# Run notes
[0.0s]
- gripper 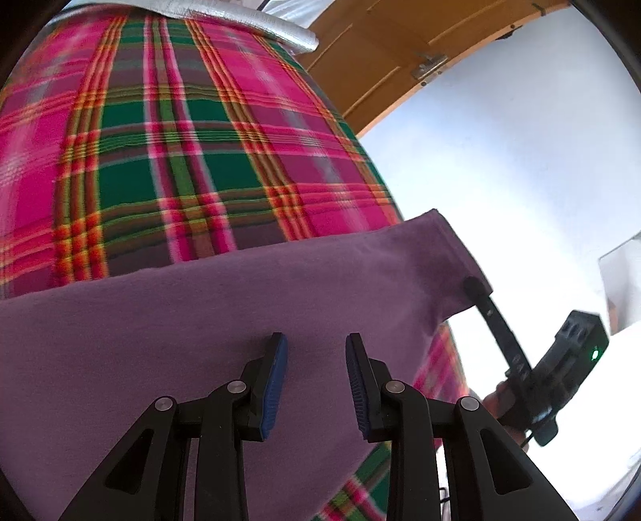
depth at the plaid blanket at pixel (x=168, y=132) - 0.13 m
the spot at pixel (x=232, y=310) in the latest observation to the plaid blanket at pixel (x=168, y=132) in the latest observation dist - 0.14 m
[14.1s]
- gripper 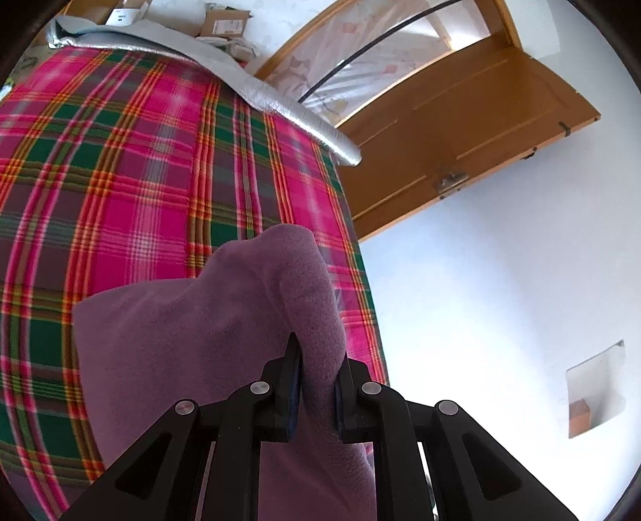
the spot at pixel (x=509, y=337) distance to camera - 0.92 m
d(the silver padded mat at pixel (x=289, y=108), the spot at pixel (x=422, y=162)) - 0.91 m
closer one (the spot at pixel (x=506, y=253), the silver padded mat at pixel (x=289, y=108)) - the silver padded mat at pixel (x=289, y=108)
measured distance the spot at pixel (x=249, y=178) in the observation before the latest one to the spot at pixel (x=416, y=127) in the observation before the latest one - 1.20 m
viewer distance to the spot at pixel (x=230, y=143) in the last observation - 0.34 m
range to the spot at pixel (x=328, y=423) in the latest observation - 0.08 m
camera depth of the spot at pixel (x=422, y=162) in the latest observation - 1.11 m
